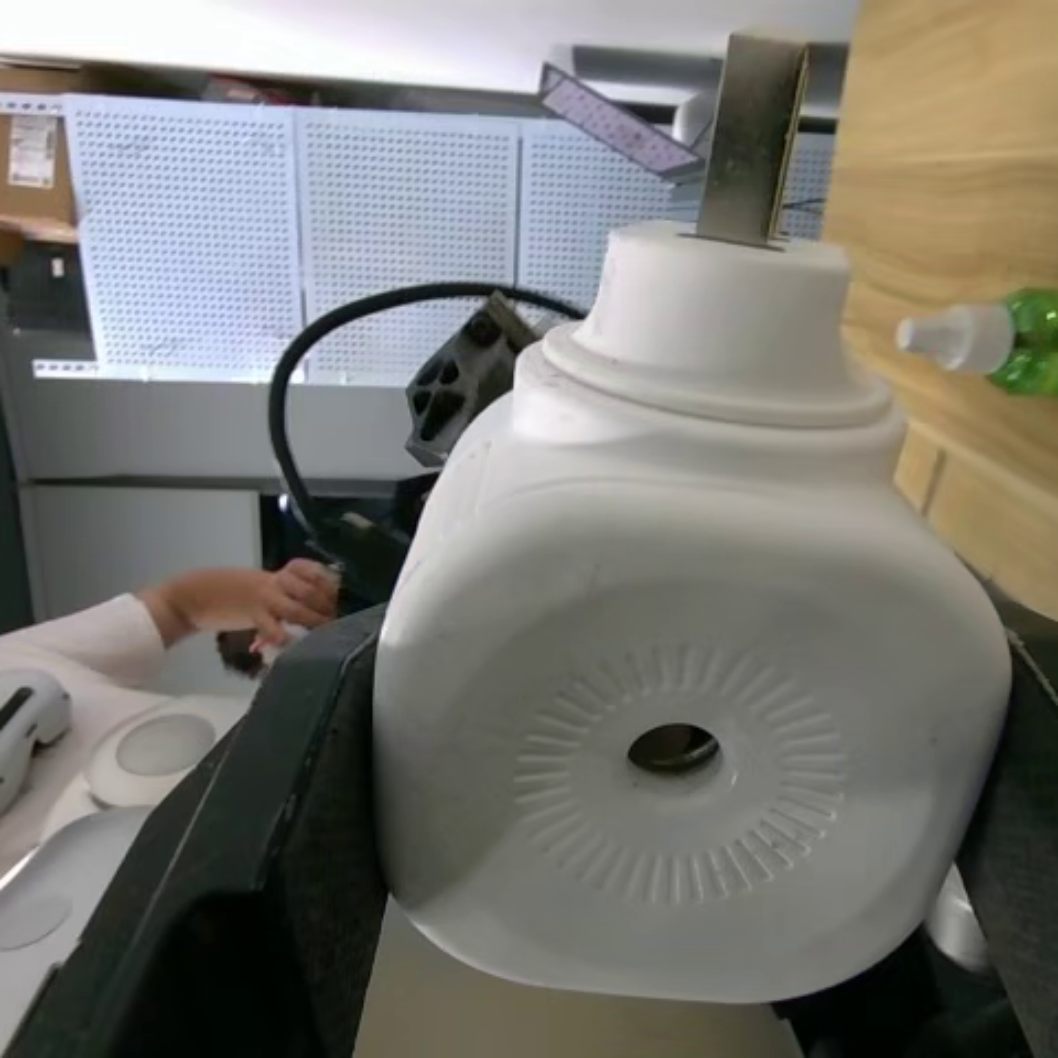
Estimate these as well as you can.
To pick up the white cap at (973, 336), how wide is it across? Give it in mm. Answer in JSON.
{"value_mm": 25}
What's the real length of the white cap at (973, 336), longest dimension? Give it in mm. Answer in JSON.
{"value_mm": 44}
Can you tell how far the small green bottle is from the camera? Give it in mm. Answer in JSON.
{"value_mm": 346}
